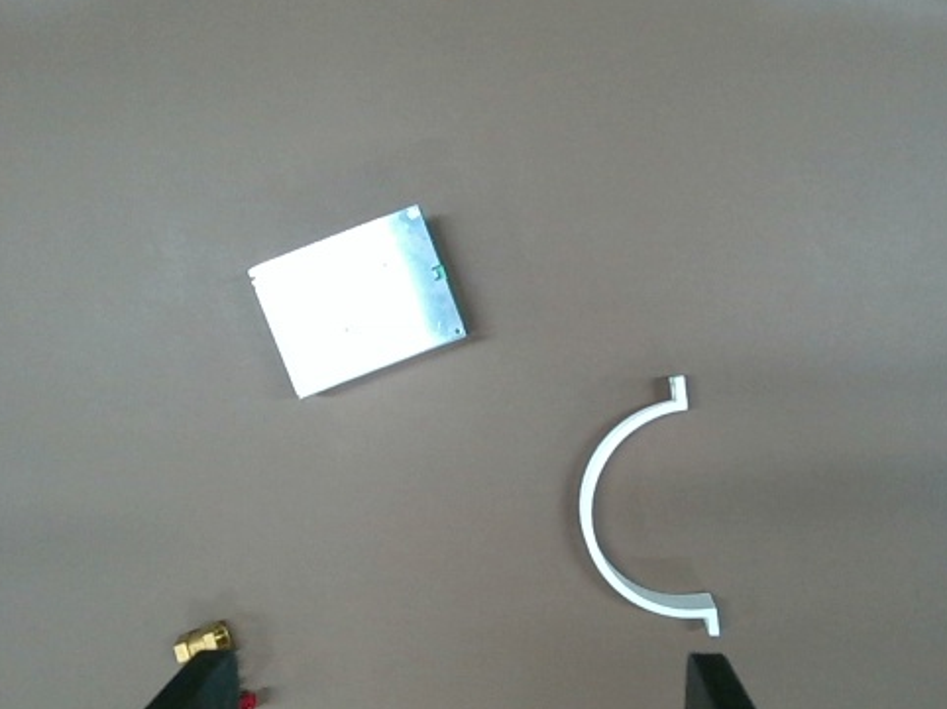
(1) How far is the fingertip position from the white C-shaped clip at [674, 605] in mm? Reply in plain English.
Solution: Right now, the white C-shaped clip at [674, 605] is 447 mm from the gripper tips.
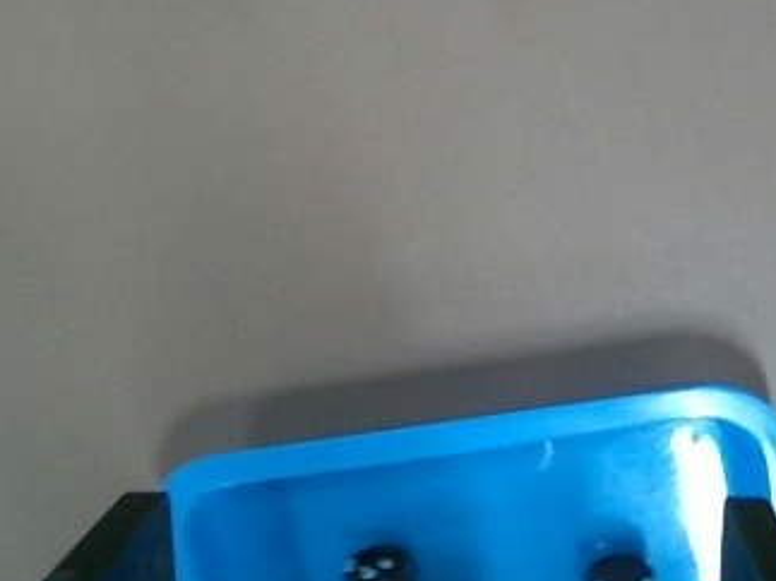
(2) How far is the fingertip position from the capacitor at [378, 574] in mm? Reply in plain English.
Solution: Right now, the capacitor at [378, 574] is 247 mm from the gripper tips.
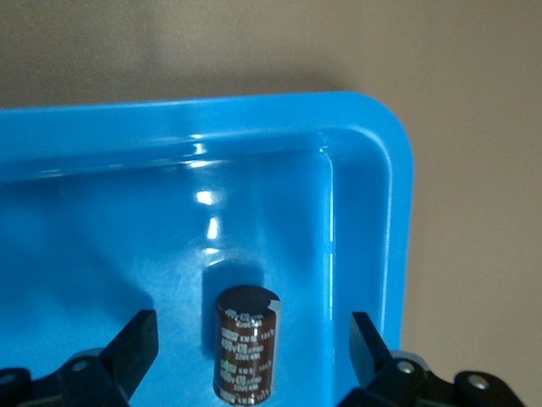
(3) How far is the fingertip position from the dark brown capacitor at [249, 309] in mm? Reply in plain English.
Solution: Right now, the dark brown capacitor at [249, 309] is 29 mm from the gripper tips.
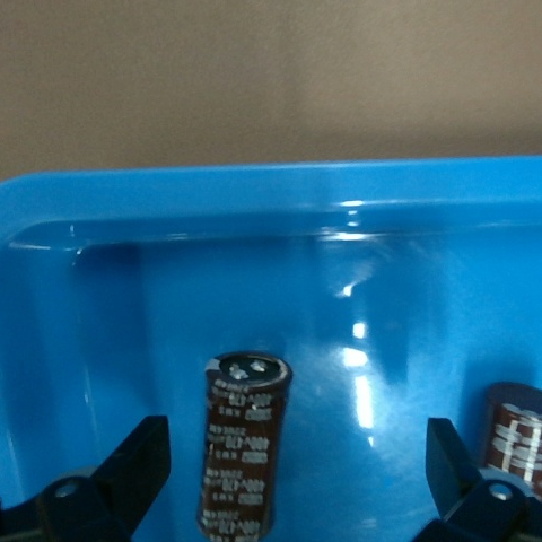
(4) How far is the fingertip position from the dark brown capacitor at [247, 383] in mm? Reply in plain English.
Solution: Right now, the dark brown capacitor at [247, 383] is 38 mm from the gripper tips.
